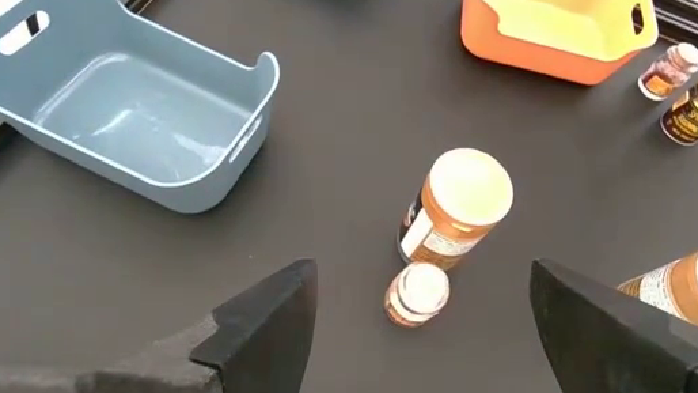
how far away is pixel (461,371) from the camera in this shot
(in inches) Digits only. 13.3
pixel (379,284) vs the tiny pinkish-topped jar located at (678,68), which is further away tiny pinkish-topped jar located at (678,68)
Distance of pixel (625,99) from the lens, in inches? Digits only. 19.8
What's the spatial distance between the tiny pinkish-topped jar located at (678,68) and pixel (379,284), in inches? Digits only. 16.7
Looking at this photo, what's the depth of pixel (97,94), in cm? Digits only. 41.4
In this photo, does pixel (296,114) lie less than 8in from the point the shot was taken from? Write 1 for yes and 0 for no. 0
